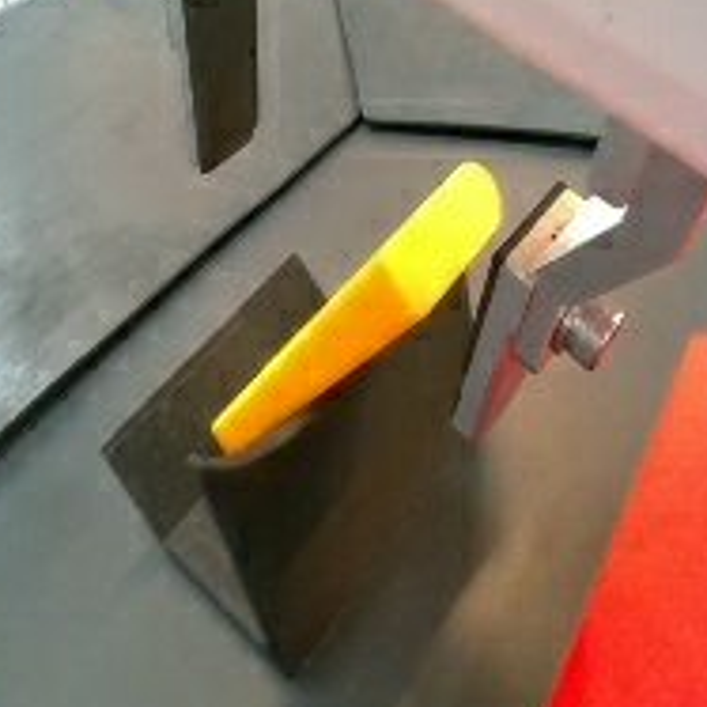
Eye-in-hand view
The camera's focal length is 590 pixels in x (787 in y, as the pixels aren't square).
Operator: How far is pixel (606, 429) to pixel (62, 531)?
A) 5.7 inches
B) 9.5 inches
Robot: B
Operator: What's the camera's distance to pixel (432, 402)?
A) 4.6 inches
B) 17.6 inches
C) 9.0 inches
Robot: C
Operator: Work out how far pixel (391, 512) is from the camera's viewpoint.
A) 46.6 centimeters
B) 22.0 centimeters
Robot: B
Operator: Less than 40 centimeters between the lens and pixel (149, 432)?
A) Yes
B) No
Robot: A
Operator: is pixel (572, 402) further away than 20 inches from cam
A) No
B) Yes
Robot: A
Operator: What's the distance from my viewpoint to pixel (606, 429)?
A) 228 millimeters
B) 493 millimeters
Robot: A
